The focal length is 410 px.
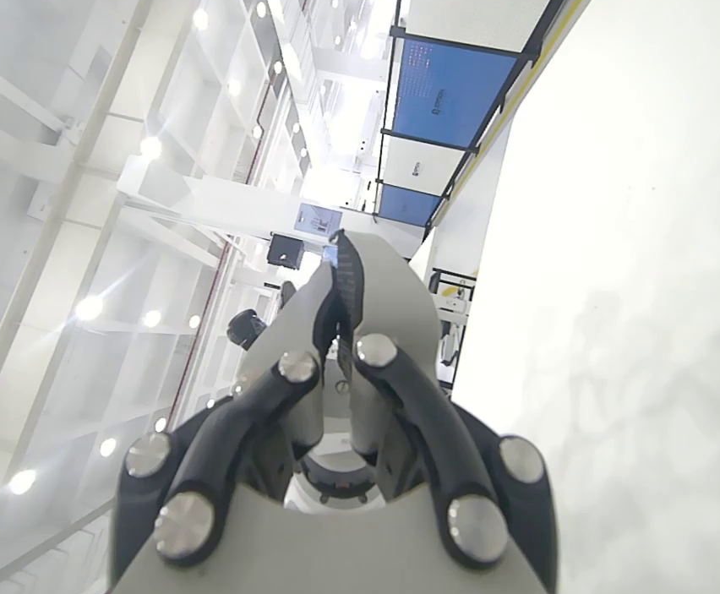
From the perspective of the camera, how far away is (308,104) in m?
7.469

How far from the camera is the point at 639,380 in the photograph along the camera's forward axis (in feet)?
0.777

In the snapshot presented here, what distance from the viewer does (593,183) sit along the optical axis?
1.106ft

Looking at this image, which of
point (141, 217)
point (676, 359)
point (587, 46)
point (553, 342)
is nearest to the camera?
point (676, 359)

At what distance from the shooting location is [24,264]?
5197mm

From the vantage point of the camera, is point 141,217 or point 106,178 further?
point 141,217

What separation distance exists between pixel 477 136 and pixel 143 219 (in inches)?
211.11

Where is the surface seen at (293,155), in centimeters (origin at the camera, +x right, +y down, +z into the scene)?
(-142.8, -320.3, 819.9)

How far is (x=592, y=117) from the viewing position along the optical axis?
0.364 m

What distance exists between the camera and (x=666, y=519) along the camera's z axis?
0.199 meters

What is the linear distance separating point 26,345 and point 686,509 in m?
6.591

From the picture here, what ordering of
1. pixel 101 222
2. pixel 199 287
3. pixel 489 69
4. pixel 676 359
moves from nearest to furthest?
1. pixel 676 359
2. pixel 489 69
3. pixel 101 222
4. pixel 199 287

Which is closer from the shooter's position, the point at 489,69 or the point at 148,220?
the point at 489,69

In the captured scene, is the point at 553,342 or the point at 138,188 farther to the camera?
the point at 138,188

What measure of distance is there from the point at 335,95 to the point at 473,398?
8.182 meters

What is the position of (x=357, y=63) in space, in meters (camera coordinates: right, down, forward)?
(0.002, -4.669, 7.160)

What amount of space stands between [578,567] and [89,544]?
869.5 centimetres

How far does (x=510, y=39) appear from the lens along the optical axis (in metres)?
2.619

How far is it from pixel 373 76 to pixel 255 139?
2768 millimetres

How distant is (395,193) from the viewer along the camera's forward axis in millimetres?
4964

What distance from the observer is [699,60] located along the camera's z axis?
0.781 ft

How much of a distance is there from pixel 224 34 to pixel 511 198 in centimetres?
796.6

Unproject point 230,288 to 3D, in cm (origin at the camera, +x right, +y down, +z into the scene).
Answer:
(-274.4, -23.4, 807.7)
